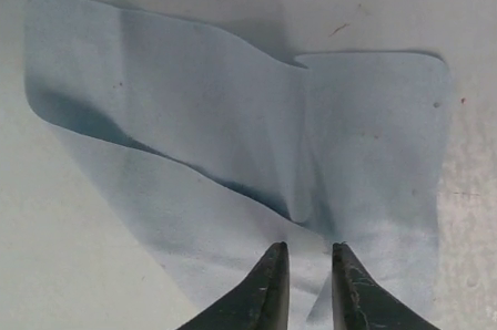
the cloth located at (209, 120) lateral side - Left
